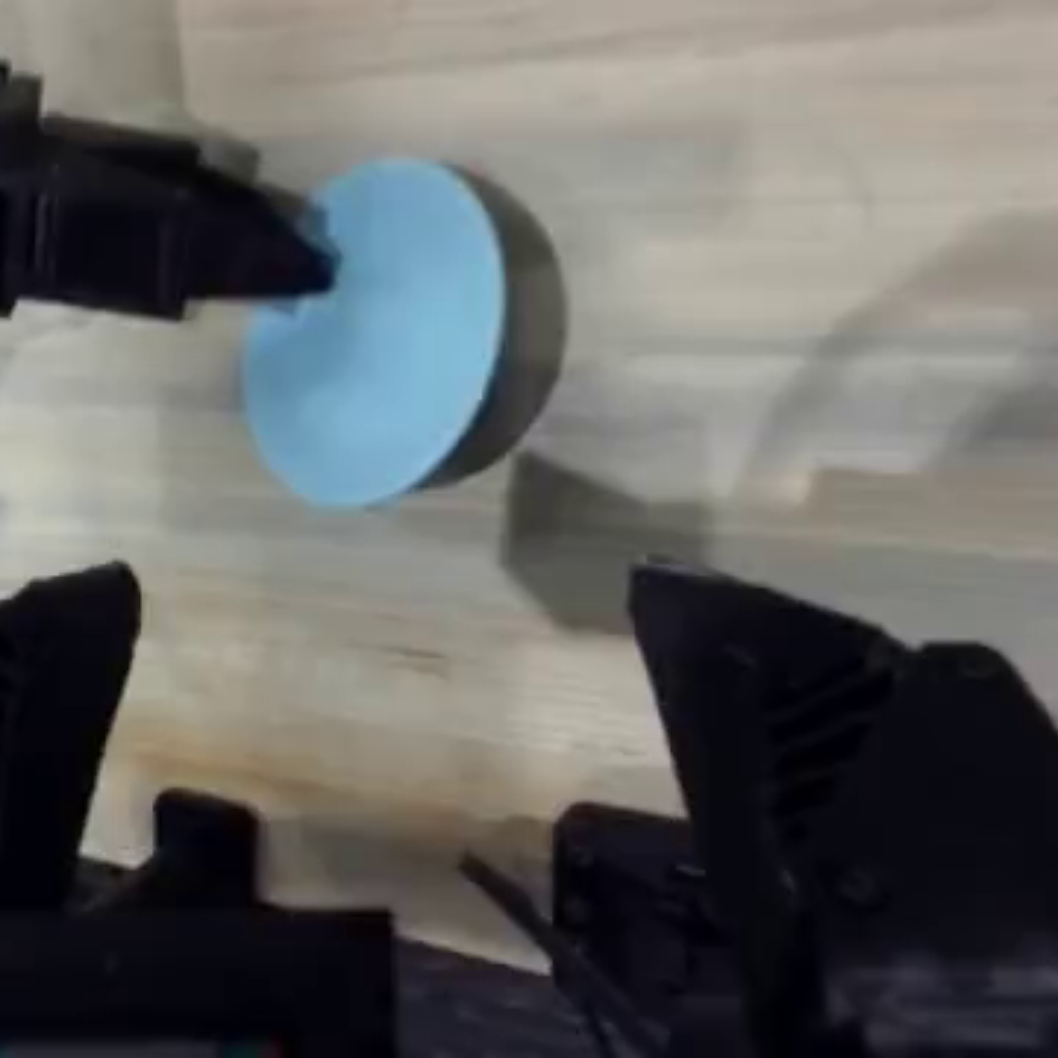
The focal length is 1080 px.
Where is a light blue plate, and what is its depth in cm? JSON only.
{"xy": [374, 357], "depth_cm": 34.8}
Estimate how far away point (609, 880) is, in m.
0.36
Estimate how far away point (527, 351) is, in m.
0.35
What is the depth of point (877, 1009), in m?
0.10
